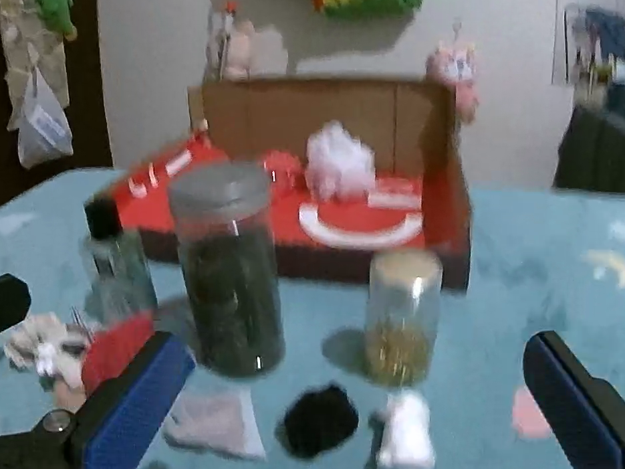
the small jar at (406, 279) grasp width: 4.1 cm
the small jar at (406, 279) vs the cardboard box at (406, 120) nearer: the small jar
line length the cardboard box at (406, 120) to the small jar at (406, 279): 35.4 cm
